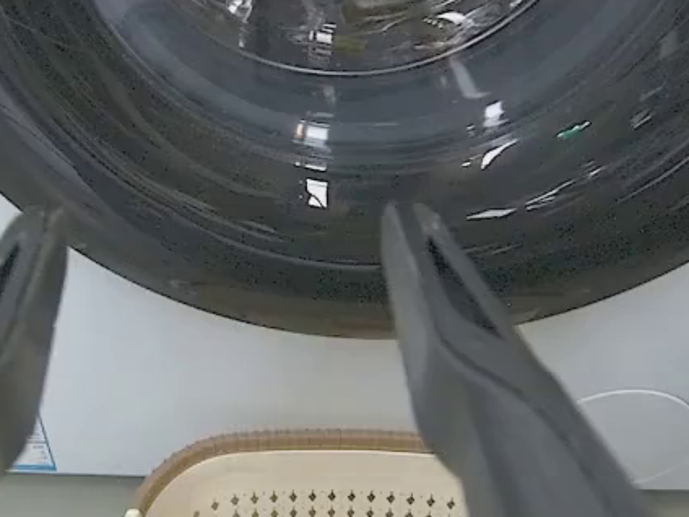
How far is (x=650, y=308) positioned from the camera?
52.1 centimetres

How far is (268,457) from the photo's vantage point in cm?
51.8

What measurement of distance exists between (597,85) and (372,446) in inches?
10.06

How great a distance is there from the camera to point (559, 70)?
1.423 ft

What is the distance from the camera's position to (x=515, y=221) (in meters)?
0.43

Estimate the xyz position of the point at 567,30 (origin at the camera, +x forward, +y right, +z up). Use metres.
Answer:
(0.431, 0.118, 0.121)

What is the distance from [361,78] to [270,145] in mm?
66

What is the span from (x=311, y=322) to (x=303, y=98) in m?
0.13

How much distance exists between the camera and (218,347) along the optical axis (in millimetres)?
533

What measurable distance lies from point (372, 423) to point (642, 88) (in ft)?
0.97

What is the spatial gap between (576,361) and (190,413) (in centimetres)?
26.6

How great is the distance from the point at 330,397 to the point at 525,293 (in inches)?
7.10

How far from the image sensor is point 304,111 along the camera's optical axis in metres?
0.46

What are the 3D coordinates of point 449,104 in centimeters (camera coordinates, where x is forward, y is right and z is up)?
(45.2, 5.8, 8.6)

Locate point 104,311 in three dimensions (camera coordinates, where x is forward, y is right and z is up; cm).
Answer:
(51.2, -15.7, -3.6)

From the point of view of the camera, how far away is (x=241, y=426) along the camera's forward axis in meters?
0.59

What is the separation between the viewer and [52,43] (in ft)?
1.23

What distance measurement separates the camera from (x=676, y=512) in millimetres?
673
